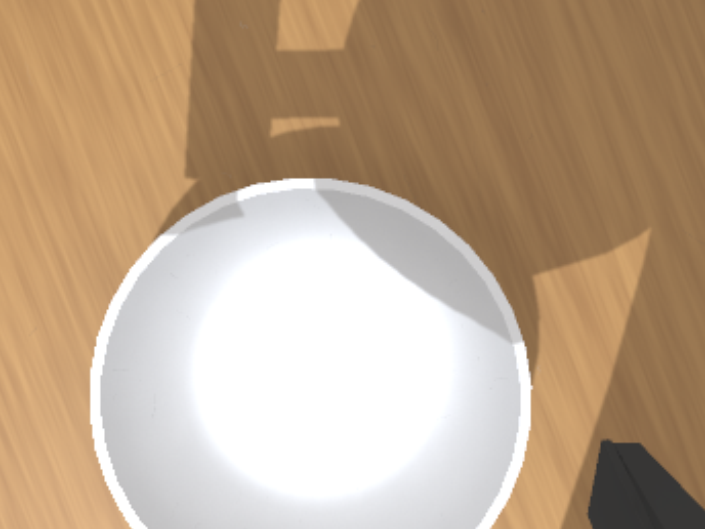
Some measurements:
Input: What's the straight distance from the bowl @ (310, 398) over to the spot at (91, 138)? Give it in metres. Reply in plain English.
Output: ~0.110 meters
Input: The bowl @ (310, 398) is how far from the camera? Give it in metres. Reply in plain English.
Output: It's about 0.234 meters away.
Input: Where along the depth axis is the spot at (658, 349), counting from the camera? Give it in metres. Reply in plain English.
Output: 0.239 meters from the camera.
Input: How far does the spot at (27, 341) lie from the point of view of this shot? Give it in metres. Reply in plain English.
Output: Depth: 0.235 meters.
